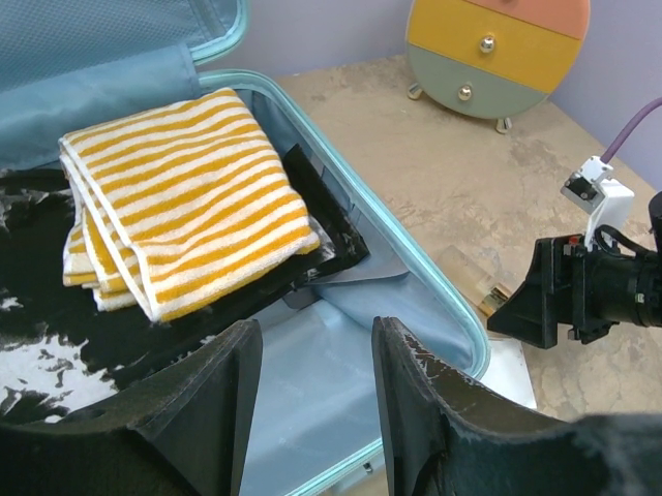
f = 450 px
The black garment at x=1, y=301 is how far from the camera?
Roughly 34.3 centimeters from the viewpoint.
how far is the black garment at x=1, y=301 from pixel x=405, y=456 in real life
36.6 centimeters or so.
Distance between pixel x=431, y=173 and pixel x=543, y=333 please
Roughly 30.0 centimeters.
How far is pixel x=405, y=456 from where the picture was taken?
About 9.5 centimeters from the camera.
Guess how far pixel x=307, y=178 is from the lens.
Maybe 47.3 centimeters.
In this picture, how far from the camera is pixel x=543, y=333?
Maybe 40.0 centimeters.
What is the depth value of pixel x=661, y=20?
62.4 centimeters.
Find the distance between pixel x=636, y=169 and the camera.
Approximately 71.5 centimeters.
